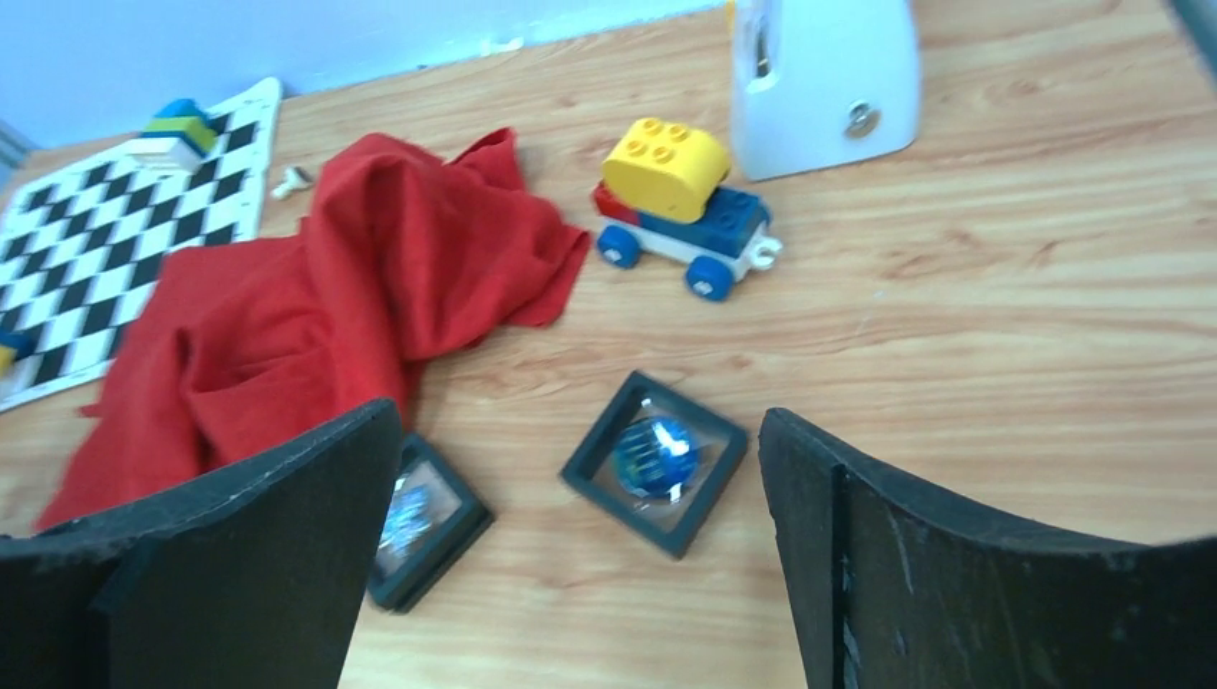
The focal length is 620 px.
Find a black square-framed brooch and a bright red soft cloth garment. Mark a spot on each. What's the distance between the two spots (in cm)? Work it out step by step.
Black square-framed brooch: pixel (424, 520), depth ≈ 32.9 cm
Bright red soft cloth garment: pixel (330, 287), depth ≈ 34.4 cm
Offset in the image plane ≈ 13.8 cm
Depth offset = 34.4 - 32.9 = 1.5 cm
Total distance = sqrt(offset in the image plane^2 + depth offset^2) = sqrt(13.8^2 + 1.5^2) = 13.9 cm
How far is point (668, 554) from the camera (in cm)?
28.5
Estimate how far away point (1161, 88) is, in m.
0.350
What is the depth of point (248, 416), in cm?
37.3
